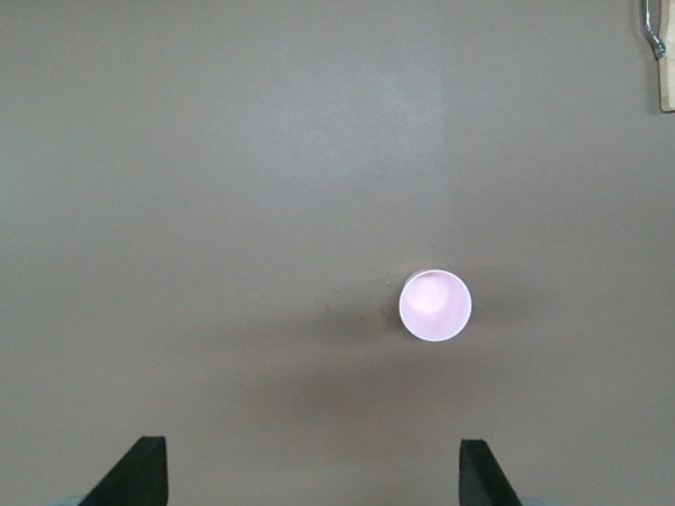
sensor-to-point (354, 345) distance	61.2 centimetres
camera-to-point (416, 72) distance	57.2 centimetres
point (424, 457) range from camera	62.3 centimetres
